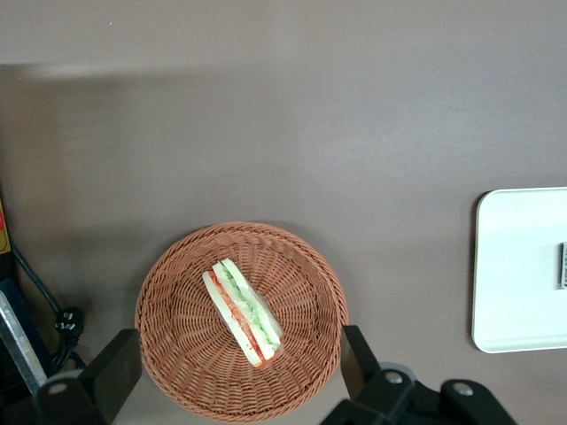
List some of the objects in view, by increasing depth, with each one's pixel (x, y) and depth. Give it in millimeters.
- sandwich: [253, 326]; 421 mm
- brown wicker basket: [188, 351]; 517 mm
- white tray: [520, 302]; 555 mm

